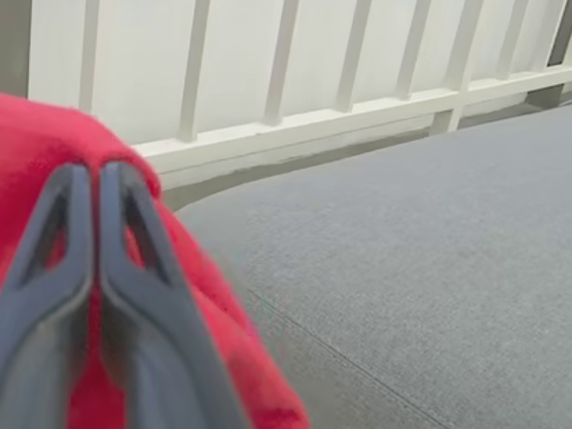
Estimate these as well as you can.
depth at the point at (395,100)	1475 millimetres.
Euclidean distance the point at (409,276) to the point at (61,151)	516 millimetres.
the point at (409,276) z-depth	597 millimetres.
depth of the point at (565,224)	711 millimetres.
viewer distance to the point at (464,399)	503 millimetres.
